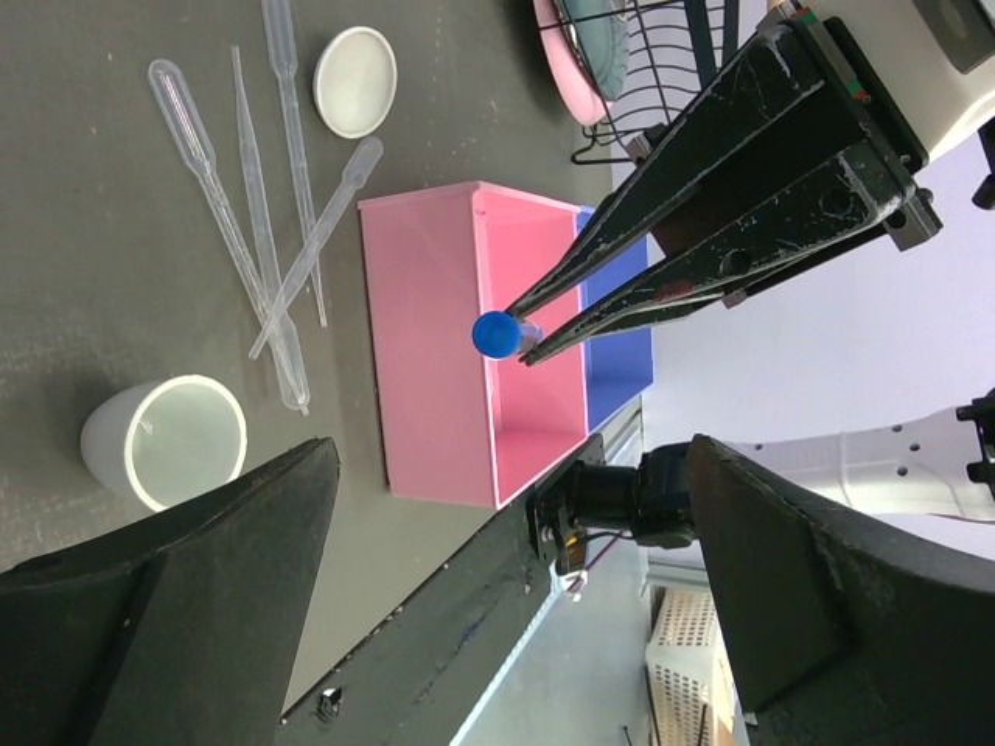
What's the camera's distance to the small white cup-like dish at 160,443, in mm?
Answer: 213
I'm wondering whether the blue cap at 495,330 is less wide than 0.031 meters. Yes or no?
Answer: yes
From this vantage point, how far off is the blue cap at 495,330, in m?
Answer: 0.165
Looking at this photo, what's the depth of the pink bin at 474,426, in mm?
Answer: 315
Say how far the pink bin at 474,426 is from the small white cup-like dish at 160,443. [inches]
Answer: 5.8
